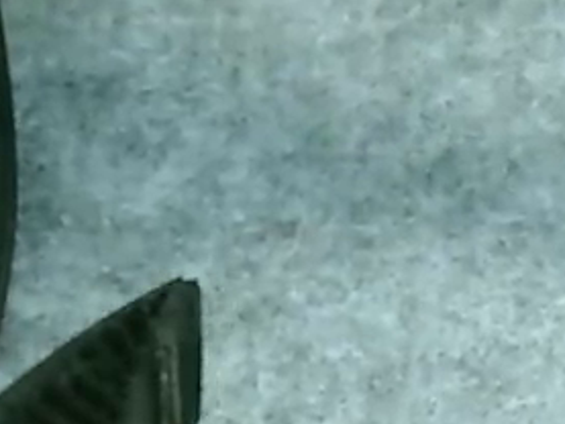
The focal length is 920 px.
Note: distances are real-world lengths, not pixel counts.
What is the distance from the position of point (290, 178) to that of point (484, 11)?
0.04 metres

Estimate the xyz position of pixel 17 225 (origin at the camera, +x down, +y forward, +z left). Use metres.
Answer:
(0.002, 0.137, 0.039)

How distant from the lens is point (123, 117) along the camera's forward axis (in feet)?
0.44

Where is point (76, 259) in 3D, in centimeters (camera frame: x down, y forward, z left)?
(0.7, 13.9, 3.1)

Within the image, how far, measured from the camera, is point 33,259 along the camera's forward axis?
138mm

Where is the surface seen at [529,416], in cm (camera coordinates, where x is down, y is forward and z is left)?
(3.2, 14.8, -3.9)

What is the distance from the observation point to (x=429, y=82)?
136 mm

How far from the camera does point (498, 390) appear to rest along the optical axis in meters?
0.15

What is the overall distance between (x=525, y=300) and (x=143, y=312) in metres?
0.06

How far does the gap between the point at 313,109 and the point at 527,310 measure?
46 millimetres

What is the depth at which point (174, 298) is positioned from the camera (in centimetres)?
11.7

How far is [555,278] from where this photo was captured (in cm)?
14.3

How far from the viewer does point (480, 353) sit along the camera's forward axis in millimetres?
146

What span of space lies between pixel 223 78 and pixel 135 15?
0.051 feet

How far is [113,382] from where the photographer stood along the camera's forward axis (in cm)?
10.4

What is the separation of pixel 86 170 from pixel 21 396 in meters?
0.04

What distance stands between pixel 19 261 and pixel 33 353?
15 millimetres

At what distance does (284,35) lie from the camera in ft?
0.44
